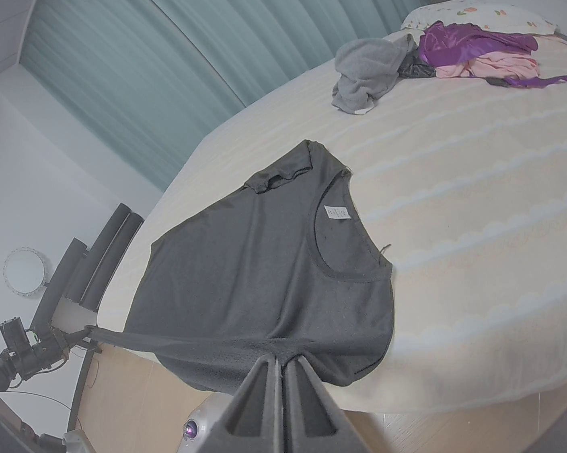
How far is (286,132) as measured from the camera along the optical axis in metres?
0.567

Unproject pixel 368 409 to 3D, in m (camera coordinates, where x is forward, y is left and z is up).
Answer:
(0.138, -0.079, -0.162)

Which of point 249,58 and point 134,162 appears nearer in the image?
point 249,58

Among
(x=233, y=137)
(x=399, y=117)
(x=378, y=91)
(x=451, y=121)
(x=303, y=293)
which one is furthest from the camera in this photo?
(x=233, y=137)

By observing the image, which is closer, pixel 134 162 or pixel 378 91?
pixel 378 91

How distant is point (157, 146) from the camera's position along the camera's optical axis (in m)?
1.953

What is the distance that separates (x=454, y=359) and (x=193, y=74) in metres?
2.020

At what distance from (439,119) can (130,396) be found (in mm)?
1802

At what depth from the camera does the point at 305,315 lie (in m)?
0.207

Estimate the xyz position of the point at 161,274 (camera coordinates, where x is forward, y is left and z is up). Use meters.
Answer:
(0.463, 0.305, -0.114)

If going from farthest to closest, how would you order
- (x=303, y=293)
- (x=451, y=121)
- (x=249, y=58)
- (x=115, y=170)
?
(x=115, y=170), (x=249, y=58), (x=451, y=121), (x=303, y=293)

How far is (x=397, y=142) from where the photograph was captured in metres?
0.298

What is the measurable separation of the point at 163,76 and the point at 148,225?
1406mm

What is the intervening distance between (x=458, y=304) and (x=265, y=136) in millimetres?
650

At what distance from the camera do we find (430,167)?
0.237 meters

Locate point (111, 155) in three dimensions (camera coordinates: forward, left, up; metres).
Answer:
(1.999, 2.033, 0.907)

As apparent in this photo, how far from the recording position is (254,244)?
12.85 inches

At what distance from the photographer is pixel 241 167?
58.7 centimetres

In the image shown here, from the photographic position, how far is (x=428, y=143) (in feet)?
0.862

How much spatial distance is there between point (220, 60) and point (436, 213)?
1774 millimetres

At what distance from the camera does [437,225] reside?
19.0cm

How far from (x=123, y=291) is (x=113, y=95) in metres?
2.053

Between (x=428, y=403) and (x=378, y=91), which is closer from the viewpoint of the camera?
(x=428, y=403)
